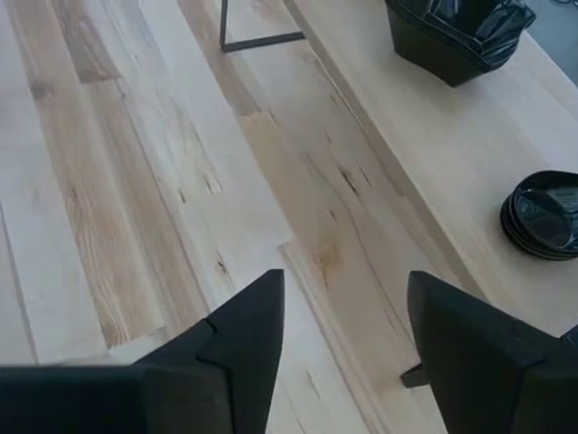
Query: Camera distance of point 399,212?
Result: Close to 15.7in.
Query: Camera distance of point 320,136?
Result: Close to 16.9in.
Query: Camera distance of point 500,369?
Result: Close to 2.5in.
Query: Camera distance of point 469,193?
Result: Close to 9.2in.
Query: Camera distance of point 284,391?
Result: Close to 11.9in.
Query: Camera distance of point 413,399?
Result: Close to 12.4in.
